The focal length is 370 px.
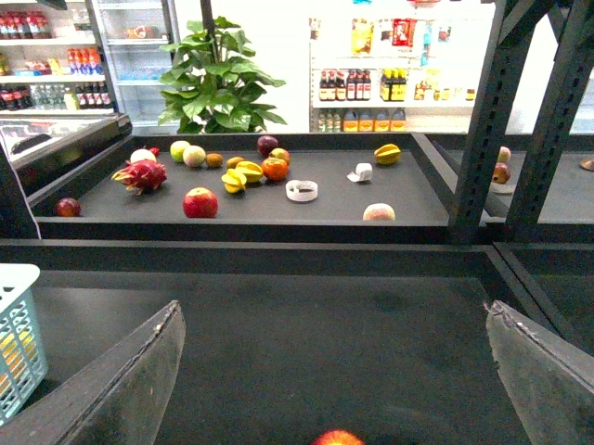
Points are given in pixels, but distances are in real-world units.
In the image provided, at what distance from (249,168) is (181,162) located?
14.09 inches

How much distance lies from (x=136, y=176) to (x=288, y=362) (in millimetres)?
864

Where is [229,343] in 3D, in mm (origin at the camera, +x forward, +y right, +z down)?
(659, -121, 209)

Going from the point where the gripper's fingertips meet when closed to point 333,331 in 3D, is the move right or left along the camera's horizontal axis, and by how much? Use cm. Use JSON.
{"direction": "right", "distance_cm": 5.9}

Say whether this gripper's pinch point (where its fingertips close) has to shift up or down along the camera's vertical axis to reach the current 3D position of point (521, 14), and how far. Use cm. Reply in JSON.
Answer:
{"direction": "up", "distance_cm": 32.7}

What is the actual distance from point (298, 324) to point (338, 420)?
0.642ft

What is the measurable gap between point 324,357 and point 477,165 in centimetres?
46.4

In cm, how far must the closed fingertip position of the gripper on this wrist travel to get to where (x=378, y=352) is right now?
58.7

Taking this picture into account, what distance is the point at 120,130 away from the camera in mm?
1573

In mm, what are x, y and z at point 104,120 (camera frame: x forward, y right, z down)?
(1526, -803, -441)

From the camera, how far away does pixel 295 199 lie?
1128mm

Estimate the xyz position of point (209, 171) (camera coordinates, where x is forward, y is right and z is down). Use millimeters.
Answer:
(1359, -324, -206)

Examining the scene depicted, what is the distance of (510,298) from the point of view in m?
0.66

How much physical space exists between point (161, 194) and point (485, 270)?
3.179 ft

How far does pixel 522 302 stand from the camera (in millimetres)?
630

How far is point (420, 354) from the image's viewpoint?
0.63 m

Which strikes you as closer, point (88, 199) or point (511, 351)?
point (511, 351)

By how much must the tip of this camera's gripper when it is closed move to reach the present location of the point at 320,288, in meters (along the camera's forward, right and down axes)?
(0.678, 0.041, 0.108)

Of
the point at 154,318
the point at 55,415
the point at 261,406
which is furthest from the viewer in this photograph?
the point at 261,406

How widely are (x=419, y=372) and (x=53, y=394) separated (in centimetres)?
62.8

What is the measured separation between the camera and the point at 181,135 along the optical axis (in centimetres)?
155.8

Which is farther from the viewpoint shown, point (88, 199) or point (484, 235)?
point (88, 199)

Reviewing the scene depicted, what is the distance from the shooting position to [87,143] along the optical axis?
4.504ft

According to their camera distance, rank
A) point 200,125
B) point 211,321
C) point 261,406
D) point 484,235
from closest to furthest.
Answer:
1. point 261,406
2. point 211,321
3. point 484,235
4. point 200,125

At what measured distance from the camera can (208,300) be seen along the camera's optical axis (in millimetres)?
753

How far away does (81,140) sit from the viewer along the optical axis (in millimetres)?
1340

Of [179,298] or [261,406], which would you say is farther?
[179,298]
